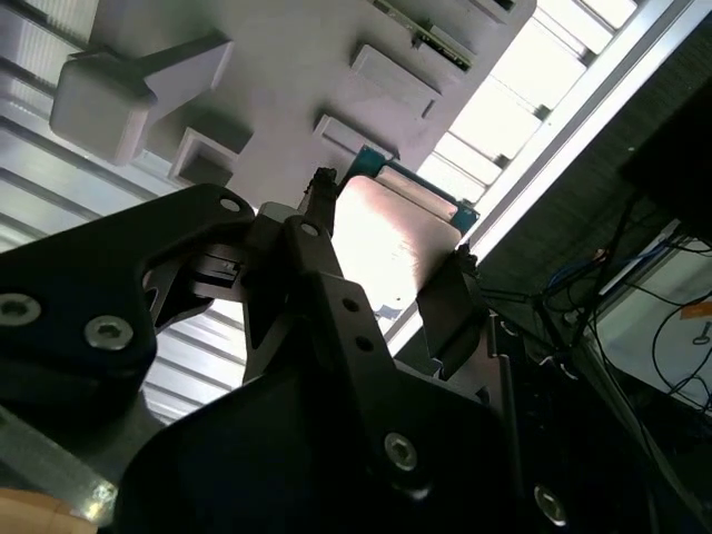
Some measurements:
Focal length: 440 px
farther object (the spot at <611, 342> | the spot at <551, 65>): spot at <611, 342>
the spot at <354, 154> depth (from camera) (meters): 0.29
the spot at <140, 372> camera depth (meters): 0.06
less depth (the spot at <683, 312> vs the spot at <297, 477>): spot at <297, 477>
Distance (the spot at <611, 342>, the spot at <354, 154>) (meters): 1.32
lens-to-spot at <680, 107> distance (meters): 1.08
